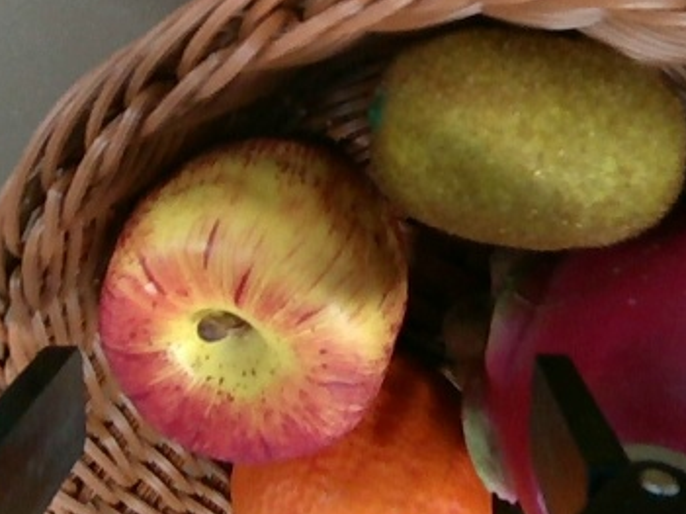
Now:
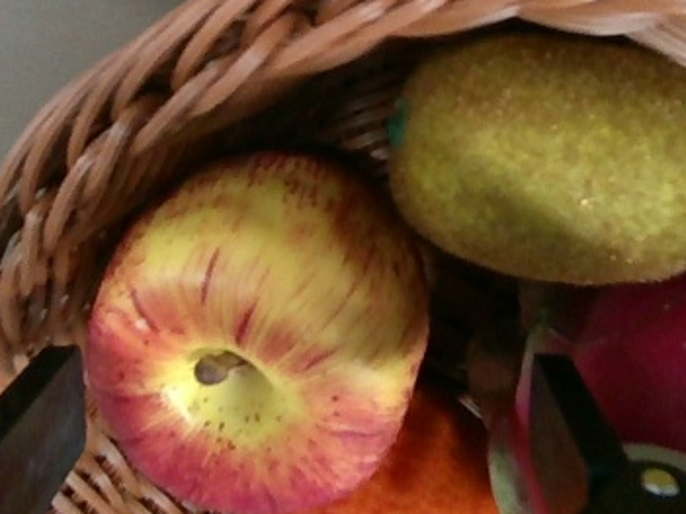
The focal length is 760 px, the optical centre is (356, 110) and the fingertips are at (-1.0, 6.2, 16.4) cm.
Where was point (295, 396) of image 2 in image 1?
[287, 351]
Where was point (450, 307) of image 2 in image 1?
[428, 284]
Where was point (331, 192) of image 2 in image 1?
[318, 171]
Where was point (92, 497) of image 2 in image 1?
[101, 458]
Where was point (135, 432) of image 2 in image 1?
[145, 387]
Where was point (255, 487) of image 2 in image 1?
[251, 435]
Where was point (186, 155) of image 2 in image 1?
[188, 140]
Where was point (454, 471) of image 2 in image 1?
[431, 428]
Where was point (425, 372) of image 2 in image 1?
[404, 335]
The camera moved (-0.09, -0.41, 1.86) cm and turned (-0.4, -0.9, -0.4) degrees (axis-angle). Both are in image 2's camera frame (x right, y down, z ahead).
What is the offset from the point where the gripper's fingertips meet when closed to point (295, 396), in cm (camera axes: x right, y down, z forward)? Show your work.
Same point in image 1: (287, 351)
Lens distortion: small
Without the rotation = (287, 351) rotated by (0.4, 0.9, 0.4) degrees = (298, 344)
Shift in y = 344 - 396 = -52 px
Pixels from centre = 344 - 110 = 234 px
Depth = (focal length × move down - pixels from centre × move ahead) / shift = (760 × (-0.41) - 234 × 1.86) / (-52) = (-311.6 - 435.24) / (-52) = -746.84 / (-52) = 14.4 cm
Right of the camera = (x - centre x) × depth / focal length = (295 - 356) × 14.4 / 760 = -1.2 cm
Down from the camera = (y - centre y) × depth / focal length = (396 - 110) × 14.4 / 760 = 5.4 cm
Offset = (right, down, depth) - fingertips = (-1.2, 5.4, 14.4) - (-1.0, 6.2, 16.4) = (-0.2, -0.8, -2.0) cm
Is that point where the fingertips would close? yes
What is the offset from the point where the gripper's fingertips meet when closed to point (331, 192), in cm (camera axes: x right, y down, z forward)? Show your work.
Same point in image 1: (318, 171)
Lens distortion: small
Without the rotation = (318, 171) rotated by (0.4, 0.9, 0.4) degrees = (330, 165)
Shift in y = 165 - 192 = -27 px
Pixels from centre = 165 - 110 = 55 px
Depth = (focal length × move down - pixels from centre × move ahead) / shift = (760 × (-0.41) - 55 × 1.86) / (-27) = (-311.6 - 102.3) / (-27) = -413.9 / (-27) = 15.3 cm
Right of the camera = (x - centre x) × depth / focal length = (331 - 356) × 15.3 / 760 = -0.5 cm
Down from the camera = (y - centre y) × depth / focal length = (192 - 110) × 15.3 / 760 = 1.7 cm
Offset = (right, down, depth) - fingertips = (-0.5, 1.7, 15.3) - (-1.0, 6.2, 16.4) = (0.5, -4.5, -1.1) cm
Is that point where the fingertips would close? no
